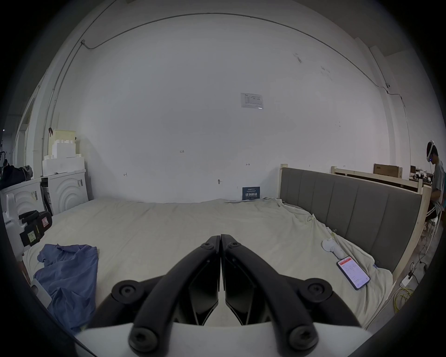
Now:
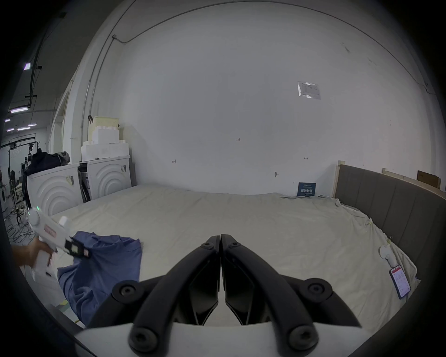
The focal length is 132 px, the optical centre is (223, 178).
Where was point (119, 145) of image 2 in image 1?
[76, 159]
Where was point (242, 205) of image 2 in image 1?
[186, 213]
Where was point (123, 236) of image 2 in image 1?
[81, 244]
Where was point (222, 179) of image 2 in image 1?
[169, 189]
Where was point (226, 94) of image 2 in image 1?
[173, 108]
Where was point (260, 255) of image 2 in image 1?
hidden
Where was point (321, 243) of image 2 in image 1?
[254, 242]
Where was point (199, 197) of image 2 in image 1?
[148, 208]
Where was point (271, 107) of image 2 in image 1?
[213, 119]
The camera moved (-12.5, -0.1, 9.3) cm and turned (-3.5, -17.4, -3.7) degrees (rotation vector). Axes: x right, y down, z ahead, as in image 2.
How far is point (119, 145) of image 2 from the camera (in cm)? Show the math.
Match in image 1: (76, 159)
Lens distortion: too large to triangulate
Depth ≈ 118.2 cm
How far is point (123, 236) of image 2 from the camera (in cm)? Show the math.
Match in image 1: (81, 244)
Lens distortion: too large to triangulate
Depth ≈ 44.9 cm
